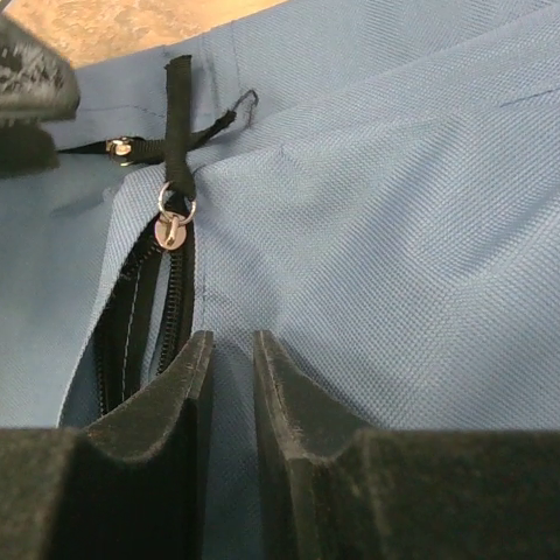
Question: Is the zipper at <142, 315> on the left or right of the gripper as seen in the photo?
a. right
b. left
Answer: b

